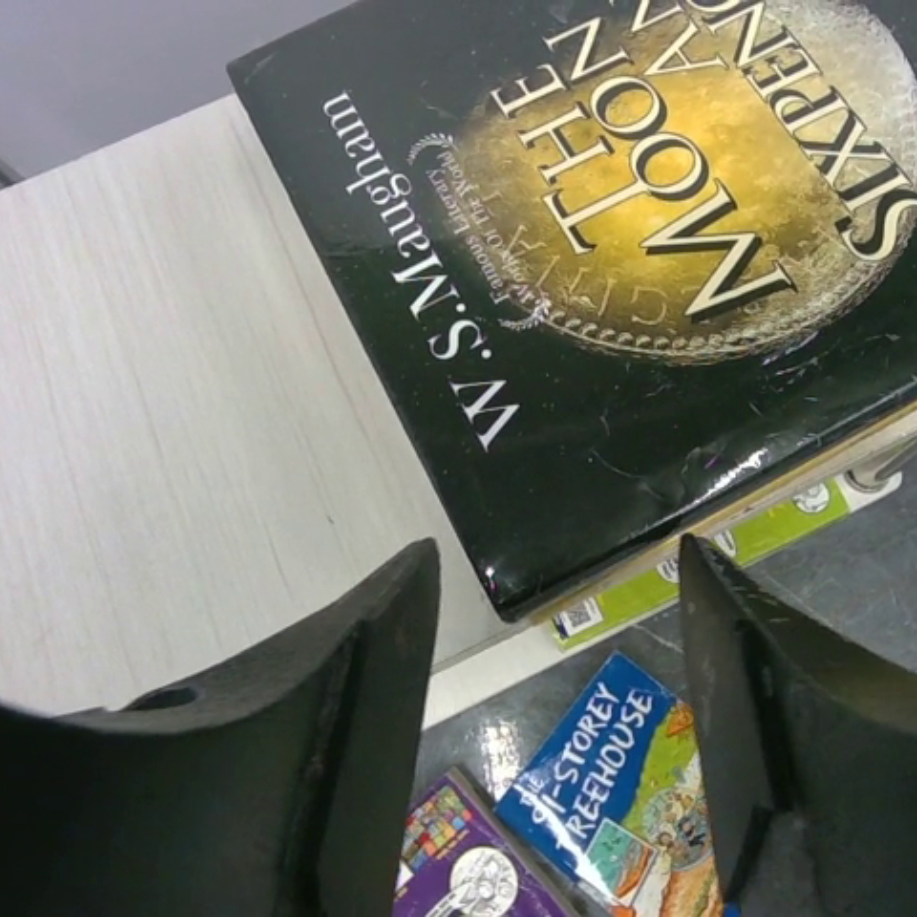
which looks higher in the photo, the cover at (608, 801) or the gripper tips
The gripper tips
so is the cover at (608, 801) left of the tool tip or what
No
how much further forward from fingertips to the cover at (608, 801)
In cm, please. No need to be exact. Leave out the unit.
6
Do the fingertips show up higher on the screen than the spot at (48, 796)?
Yes
